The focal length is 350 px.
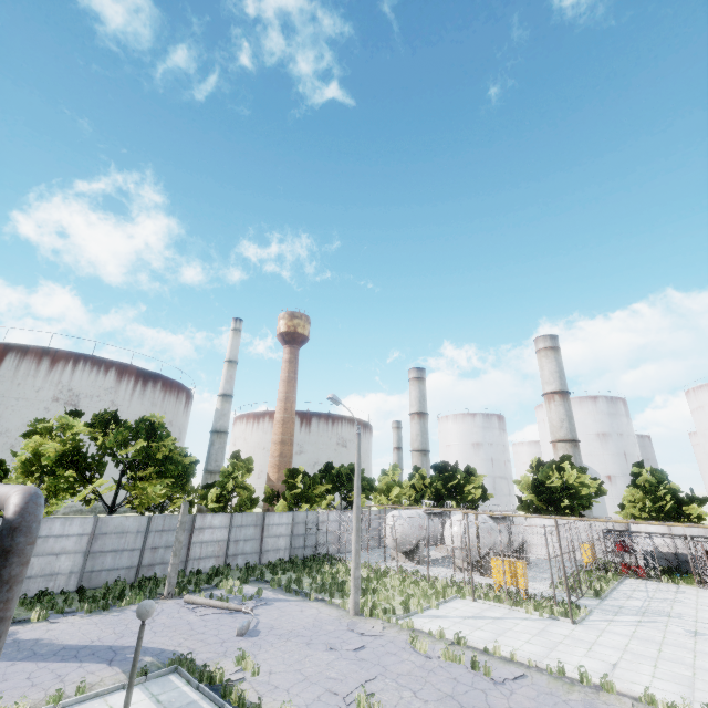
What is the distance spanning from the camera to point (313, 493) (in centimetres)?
3472

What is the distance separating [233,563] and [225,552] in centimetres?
115

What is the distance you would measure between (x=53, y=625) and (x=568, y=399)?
291ft

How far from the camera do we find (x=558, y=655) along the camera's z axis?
1314 cm

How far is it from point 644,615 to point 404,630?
12951 millimetres

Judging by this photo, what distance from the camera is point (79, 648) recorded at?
41.3 feet

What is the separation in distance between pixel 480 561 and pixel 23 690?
68.5ft

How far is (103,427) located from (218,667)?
18336mm

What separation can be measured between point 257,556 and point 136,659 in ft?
77.7

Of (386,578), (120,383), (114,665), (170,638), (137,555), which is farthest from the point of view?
(120,383)

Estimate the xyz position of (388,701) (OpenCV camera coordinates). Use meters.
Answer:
(0.98, 9.74, 9.91)

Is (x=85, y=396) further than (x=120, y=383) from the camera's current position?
No

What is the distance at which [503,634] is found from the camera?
49.2ft

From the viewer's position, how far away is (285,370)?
75.9m

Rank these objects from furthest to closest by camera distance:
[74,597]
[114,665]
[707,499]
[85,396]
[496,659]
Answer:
1. [85,396]
2. [707,499]
3. [74,597]
4. [496,659]
5. [114,665]

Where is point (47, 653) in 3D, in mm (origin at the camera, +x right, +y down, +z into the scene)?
(-10582, 10315, 12203)

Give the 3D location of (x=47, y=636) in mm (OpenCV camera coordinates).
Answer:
(-11727, 10798, 13523)

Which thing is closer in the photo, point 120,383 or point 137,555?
point 137,555

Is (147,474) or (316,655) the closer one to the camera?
(316,655)

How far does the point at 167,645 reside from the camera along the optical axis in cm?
1306

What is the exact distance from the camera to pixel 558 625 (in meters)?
16.2

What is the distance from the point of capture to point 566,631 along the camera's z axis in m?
15.6

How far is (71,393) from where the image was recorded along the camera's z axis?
7050cm
